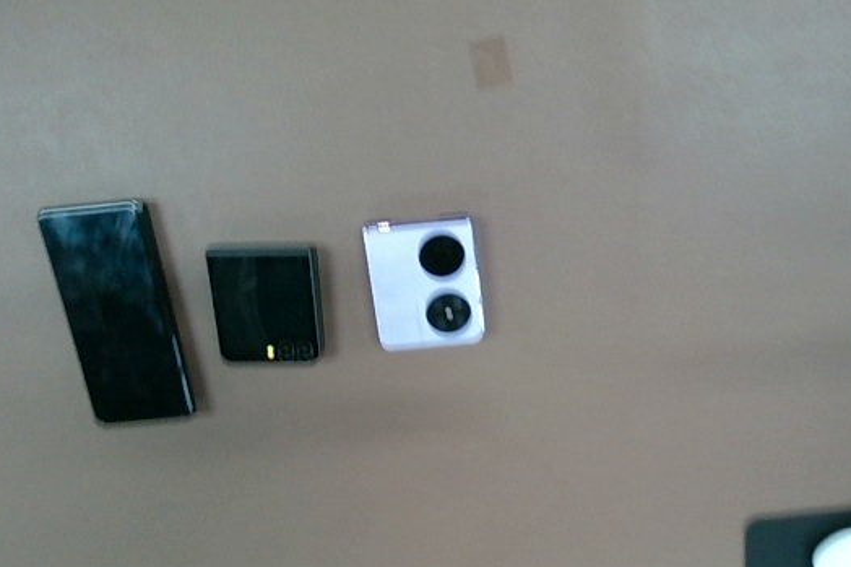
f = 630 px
the black slab phone seen at (103, 249) width, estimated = 73 mm
the black slab phone seen at (103, 249) max extent = 153 mm
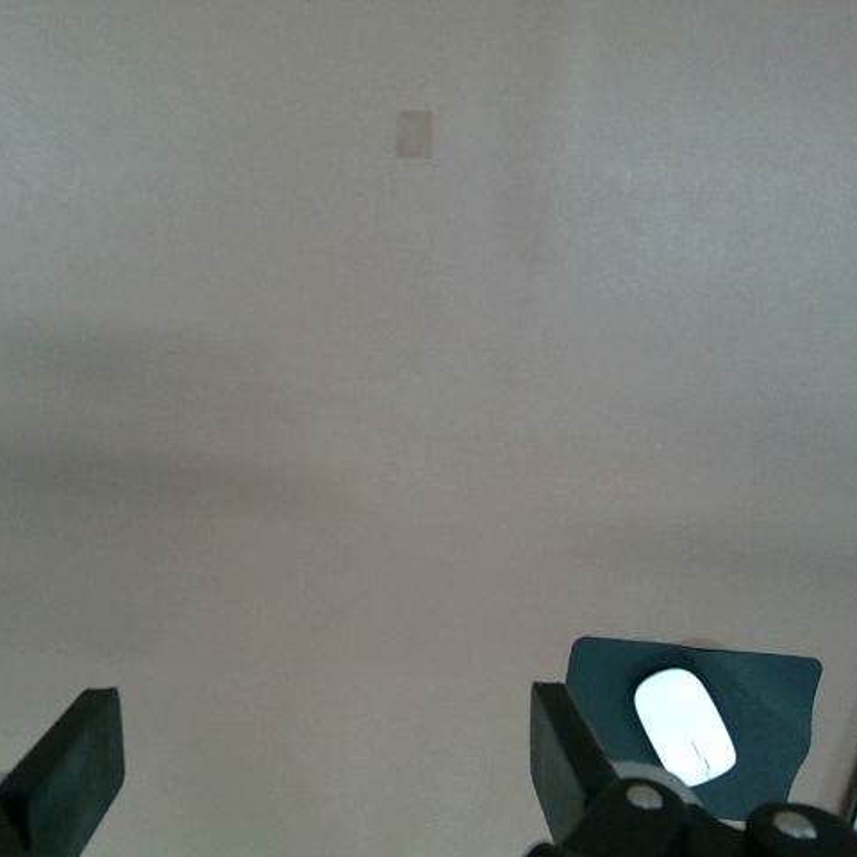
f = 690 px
the white mouse seen at (679, 715) width, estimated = 56 mm
the white mouse seen at (679, 715) max extent = 99 mm
